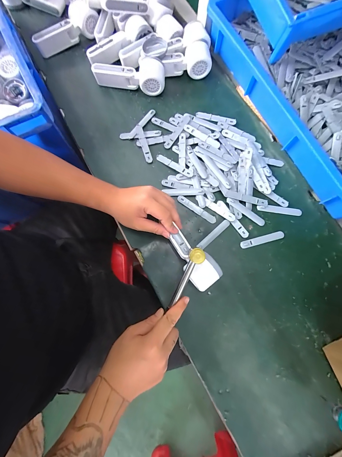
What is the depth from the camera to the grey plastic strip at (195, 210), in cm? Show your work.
Edges: (177, 197), (216, 222)
Real size across the view ≈ 10.0 cm
Apparent size = sqrt((216 - 177)^2 + (222 - 197)^2) = 46 px
Focal length ≈ 200 px
Depth = focal length * real size / apparent size = 200 * 10.0 / 46 = 43.5 cm
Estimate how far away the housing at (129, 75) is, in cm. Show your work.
Edges: (93, 74), (165, 75)
Real size across the view ≈ 17.0 cm
Apparent size = sqrt((165 - 93)^2 + (75 - 74)^2) = 72 px
Depth = focal length * real size / apparent size = 200 * 17.0 / 72 = 47.2 cm
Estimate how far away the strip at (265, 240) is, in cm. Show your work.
Edges: (240, 246), (284, 234)
Real size across the view ≈ 9.7 cm
Apparent size = sqrt((284 - 240)^2 + (246 - 234)^2) = 46 px
Depth = focal length * real size / apparent size = 200 * 9.7 / 46 = 42.2 cm
